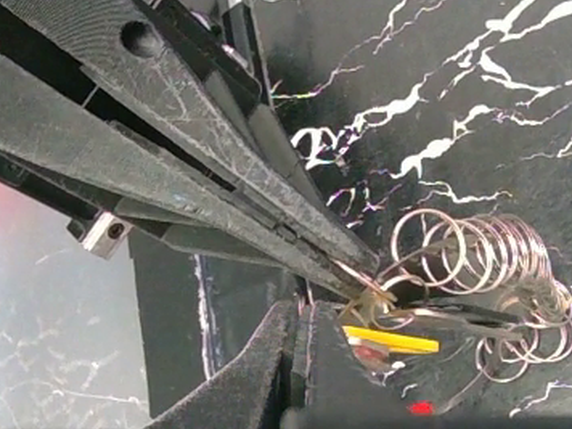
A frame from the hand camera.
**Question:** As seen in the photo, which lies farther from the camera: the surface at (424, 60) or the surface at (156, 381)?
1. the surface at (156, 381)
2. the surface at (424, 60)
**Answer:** 1. the surface at (156, 381)

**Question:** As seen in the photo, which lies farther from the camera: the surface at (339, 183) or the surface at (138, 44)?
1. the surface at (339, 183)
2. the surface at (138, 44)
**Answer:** 1. the surface at (339, 183)

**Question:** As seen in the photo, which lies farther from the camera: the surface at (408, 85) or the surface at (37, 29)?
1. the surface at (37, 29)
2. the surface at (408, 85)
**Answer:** 2. the surface at (408, 85)

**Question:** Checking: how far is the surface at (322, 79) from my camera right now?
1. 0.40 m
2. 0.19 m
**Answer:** 1. 0.40 m

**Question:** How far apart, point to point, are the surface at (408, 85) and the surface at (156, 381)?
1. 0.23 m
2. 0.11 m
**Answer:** 1. 0.23 m

